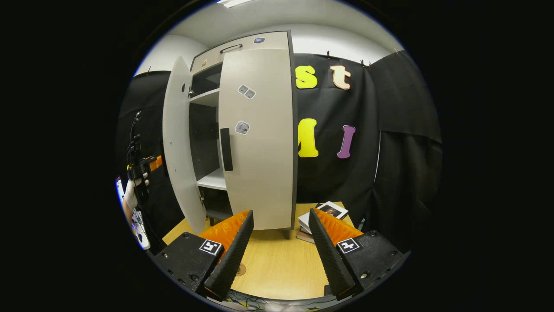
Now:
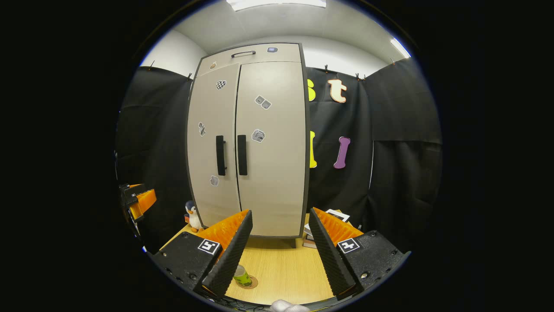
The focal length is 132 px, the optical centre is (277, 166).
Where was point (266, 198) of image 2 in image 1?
[254, 189]
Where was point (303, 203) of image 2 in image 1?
[292, 195]
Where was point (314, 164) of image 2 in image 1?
[315, 154]
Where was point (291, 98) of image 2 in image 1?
[277, 86]
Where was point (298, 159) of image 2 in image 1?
[285, 152]
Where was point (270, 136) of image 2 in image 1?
[254, 127]
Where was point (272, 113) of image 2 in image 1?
[257, 103]
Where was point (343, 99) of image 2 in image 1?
[347, 86]
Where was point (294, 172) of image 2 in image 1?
[281, 165]
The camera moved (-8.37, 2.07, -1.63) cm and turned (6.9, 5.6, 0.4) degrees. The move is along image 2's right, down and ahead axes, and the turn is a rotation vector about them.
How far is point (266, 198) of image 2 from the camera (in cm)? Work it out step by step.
Match in image 1: (254, 189)
Lens distortion: small
Without the rotation = (254, 189) rotated by (-6.9, -5.6, -0.4) degrees = (240, 207)
Shift in x = 240 - 266 = -26 px
Pixels from centre = 240 - 277 = -37 px
Depth = (focal length * move right - pixels from centre * move ahead) / shift = (132 * (-8.37) - (-37) * (-1.63)) / (-26) = (-1104.84 - 60.31) / (-26) = -1165.15 / (-26) = 44.8 cm
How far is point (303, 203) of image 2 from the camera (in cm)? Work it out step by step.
Match in image 1: (292, 195)
Lens distortion: too large to triangulate
Depth: about 45.6 cm
